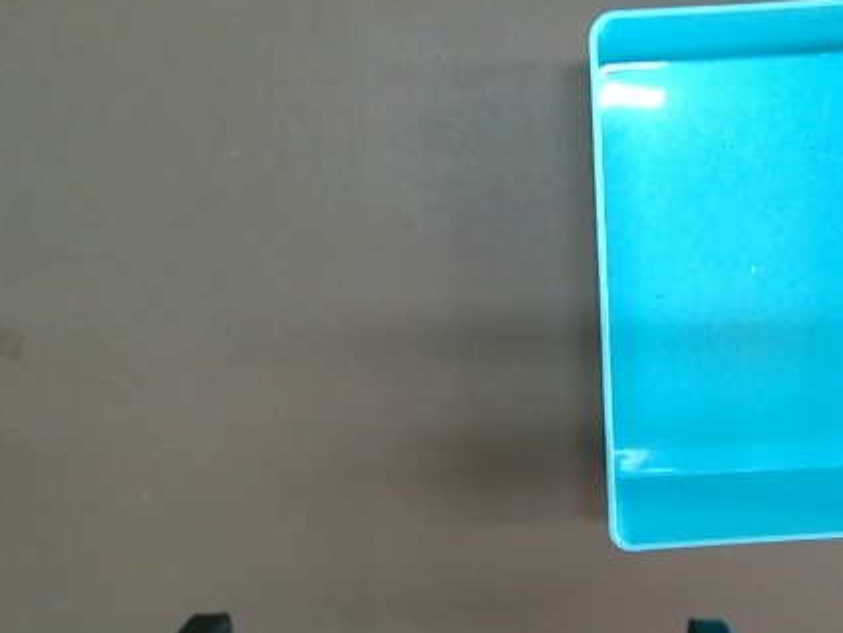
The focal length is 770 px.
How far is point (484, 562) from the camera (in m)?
0.60
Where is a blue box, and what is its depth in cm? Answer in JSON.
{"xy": [806, 158], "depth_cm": 53.1}
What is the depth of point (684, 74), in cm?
52.2
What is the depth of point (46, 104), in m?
0.53
